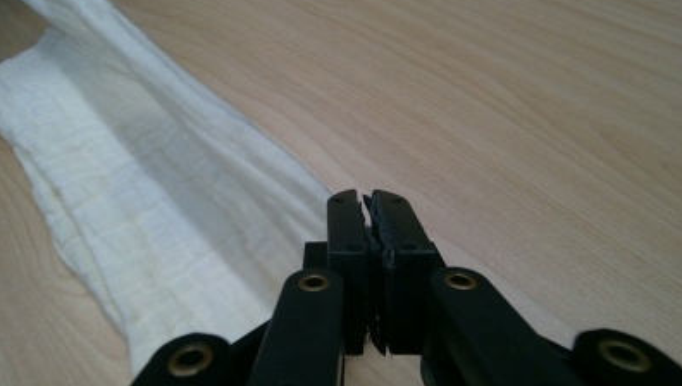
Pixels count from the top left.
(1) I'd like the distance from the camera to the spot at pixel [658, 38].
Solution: roughly 24.5 centimetres
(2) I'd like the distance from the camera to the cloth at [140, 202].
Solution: roughly 18.6 centimetres
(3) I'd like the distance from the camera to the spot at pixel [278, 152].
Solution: roughly 20.1 centimetres
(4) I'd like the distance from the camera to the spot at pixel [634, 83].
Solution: roughly 22.2 centimetres
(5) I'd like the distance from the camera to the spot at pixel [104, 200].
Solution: roughly 18.8 centimetres
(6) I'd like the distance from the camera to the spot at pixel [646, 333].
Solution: roughly 14.4 centimetres
